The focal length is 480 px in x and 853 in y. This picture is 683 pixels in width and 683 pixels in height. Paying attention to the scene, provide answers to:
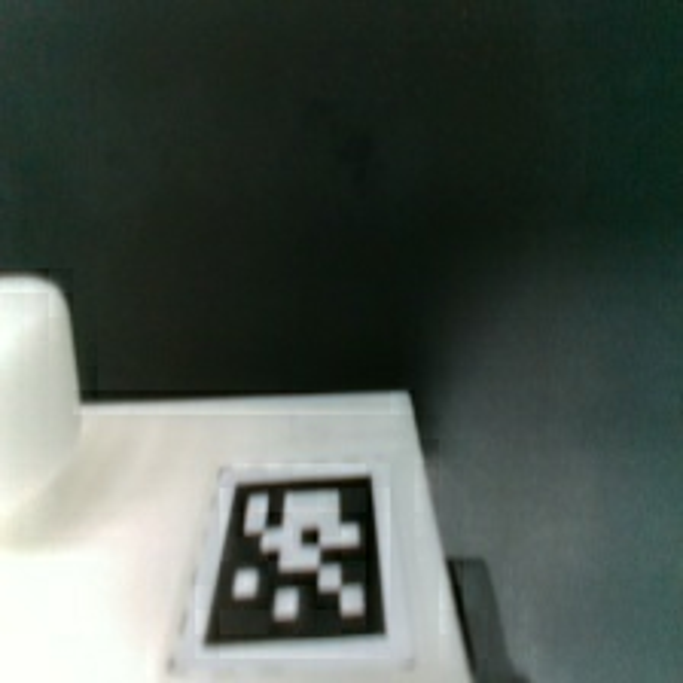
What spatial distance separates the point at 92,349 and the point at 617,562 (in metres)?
0.11

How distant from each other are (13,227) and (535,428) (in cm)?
10.0

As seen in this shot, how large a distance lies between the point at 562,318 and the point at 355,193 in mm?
42

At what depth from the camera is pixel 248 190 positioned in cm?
8.6

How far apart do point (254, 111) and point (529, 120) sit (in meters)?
0.05

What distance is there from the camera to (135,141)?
84 millimetres

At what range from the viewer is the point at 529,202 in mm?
88

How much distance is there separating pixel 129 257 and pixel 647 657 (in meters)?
0.12

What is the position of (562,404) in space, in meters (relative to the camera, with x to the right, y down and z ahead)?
(0.043, 0.008, 0.095)

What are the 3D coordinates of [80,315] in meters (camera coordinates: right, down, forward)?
(-0.049, -0.002, 0.090)

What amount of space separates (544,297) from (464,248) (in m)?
0.02

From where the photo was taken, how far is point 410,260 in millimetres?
90

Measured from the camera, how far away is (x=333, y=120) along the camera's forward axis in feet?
0.28

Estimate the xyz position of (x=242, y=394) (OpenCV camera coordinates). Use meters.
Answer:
(-0.020, 0.006, 0.093)

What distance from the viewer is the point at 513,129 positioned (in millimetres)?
86

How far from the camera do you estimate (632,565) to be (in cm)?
10.2

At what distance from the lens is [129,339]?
0.09 m

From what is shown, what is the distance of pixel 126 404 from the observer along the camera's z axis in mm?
93
